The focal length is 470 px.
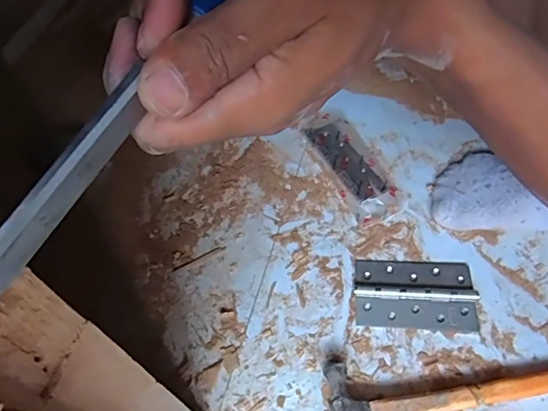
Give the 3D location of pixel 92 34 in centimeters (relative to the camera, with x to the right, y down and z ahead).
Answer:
(-30.5, -28.8, 78.9)

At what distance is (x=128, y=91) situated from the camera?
15.9 centimetres

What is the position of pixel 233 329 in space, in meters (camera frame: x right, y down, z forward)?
(-0.042, 0.131, 0.495)

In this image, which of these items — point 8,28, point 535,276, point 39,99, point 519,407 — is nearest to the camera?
point 519,407

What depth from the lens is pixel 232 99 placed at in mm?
172

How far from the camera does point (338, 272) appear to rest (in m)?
0.53

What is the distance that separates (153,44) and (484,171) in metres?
0.49

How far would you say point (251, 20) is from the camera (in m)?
0.16

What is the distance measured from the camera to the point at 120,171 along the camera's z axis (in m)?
0.62

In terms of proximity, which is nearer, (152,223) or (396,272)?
(396,272)

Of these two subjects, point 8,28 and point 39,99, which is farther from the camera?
point 8,28

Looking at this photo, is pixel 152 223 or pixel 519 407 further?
pixel 152 223

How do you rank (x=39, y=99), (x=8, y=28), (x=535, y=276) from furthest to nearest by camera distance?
1. (x=8, y=28)
2. (x=39, y=99)
3. (x=535, y=276)

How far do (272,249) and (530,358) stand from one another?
0.946ft

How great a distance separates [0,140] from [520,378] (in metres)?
0.69

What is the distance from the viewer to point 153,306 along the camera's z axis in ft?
1.68

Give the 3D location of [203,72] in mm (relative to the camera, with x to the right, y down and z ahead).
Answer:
(-24, -46, 163)

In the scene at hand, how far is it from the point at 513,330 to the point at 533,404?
0.235 ft

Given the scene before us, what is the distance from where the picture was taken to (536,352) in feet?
1.55

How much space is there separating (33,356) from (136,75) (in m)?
0.11

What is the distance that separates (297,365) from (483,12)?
0.38 meters

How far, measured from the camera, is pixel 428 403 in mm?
434

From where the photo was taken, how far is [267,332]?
494 mm
